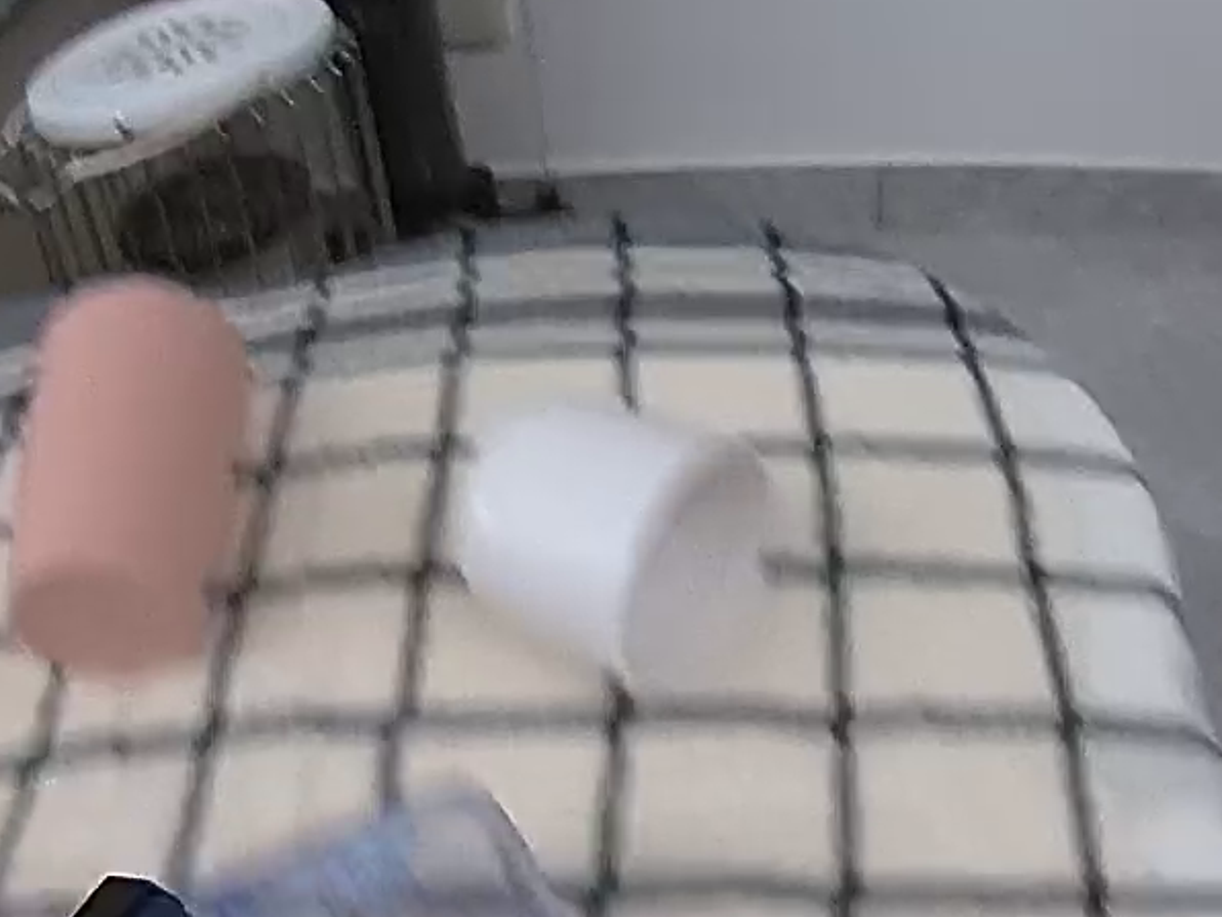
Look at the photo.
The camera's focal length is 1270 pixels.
**Question:** If a spotlight sweeping sideways lit the pink cup at (142,370) first and then the white cup at (607,528), which way was it moving, right or left?
**Answer:** right

**Question:** If the pink cup at (142,370) should be pushed away from the white cup at (607,528), do the fingers go on its right or left side in the camera image?
**Answer:** right

**Question:** Suppose a lens blur is added that grows stronger with distance from the camera. Which of the white lid or the pink cup at (142,370) would be more blurred?
**Answer:** the white lid

